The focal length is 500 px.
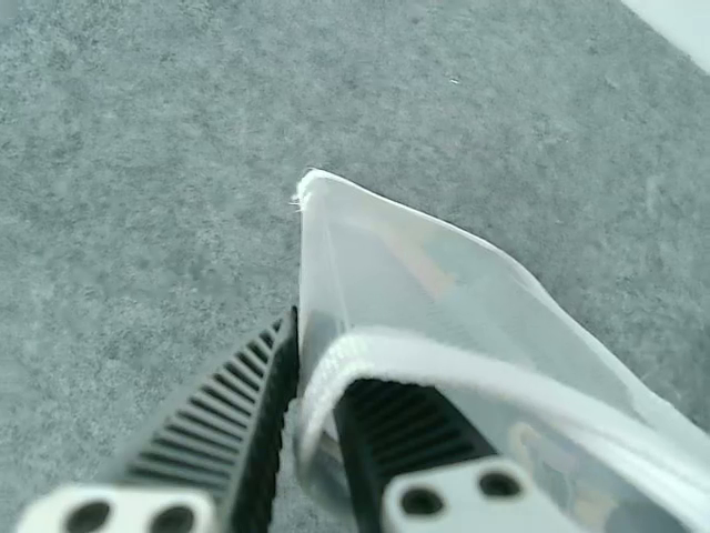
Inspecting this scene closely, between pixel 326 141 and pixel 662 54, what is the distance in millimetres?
239

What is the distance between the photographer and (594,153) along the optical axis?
30.9 cm

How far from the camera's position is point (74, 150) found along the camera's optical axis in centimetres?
25.3

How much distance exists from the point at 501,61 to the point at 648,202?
12.5 cm

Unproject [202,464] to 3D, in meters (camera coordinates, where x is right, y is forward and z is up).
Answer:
(-0.026, 0.085, -0.032)

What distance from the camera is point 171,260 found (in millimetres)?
253

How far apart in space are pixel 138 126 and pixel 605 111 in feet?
0.91

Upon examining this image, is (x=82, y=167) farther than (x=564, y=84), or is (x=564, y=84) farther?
(x=564, y=84)

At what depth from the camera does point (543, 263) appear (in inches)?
11.39

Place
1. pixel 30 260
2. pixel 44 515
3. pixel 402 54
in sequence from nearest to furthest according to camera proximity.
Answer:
pixel 44 515
pixel 30 260
pixel 402 54

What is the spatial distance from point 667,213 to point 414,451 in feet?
0.97

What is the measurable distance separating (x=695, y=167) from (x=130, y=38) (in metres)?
0.35

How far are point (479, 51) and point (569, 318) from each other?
16.8 centimetres

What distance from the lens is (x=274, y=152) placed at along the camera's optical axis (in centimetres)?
27.2

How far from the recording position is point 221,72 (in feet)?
0.90

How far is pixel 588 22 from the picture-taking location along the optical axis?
32.6cm

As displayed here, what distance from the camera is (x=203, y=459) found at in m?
0.09

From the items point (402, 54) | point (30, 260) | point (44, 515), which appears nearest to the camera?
point (44, 515)

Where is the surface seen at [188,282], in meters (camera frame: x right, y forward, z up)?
(-0.084, 0.252, -0.005)

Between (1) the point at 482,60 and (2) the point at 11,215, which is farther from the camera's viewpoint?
(1) the point at 482,60

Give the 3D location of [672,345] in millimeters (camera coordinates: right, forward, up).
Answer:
(186, 295, -43)

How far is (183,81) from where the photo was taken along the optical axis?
0.27m
